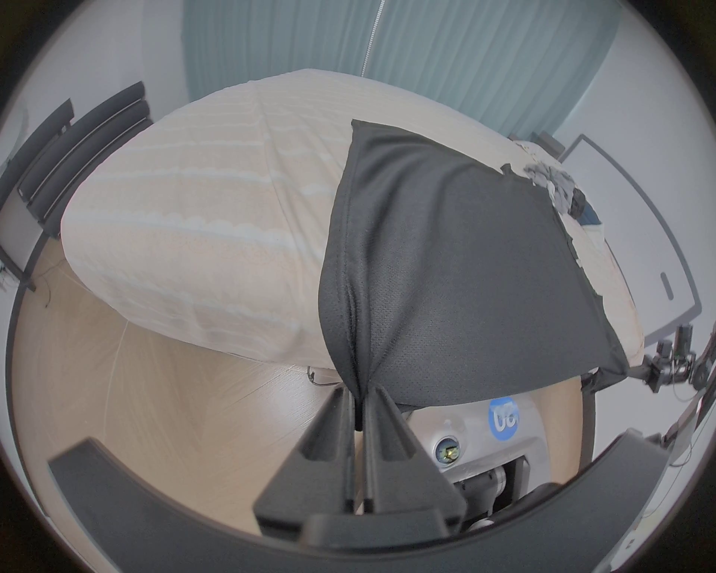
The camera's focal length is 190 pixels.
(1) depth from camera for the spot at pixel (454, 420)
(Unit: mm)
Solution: Close to 260 millimeters.
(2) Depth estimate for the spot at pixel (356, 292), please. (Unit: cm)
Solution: Maybe 12.5 centimeters.
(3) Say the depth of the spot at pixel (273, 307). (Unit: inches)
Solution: About 6.0 inches.
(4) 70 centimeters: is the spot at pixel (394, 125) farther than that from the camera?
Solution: No
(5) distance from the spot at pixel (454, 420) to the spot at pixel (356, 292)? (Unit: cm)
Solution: Somewhere around 30.4 centimeters.
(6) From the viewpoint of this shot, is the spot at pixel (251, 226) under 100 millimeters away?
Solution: No
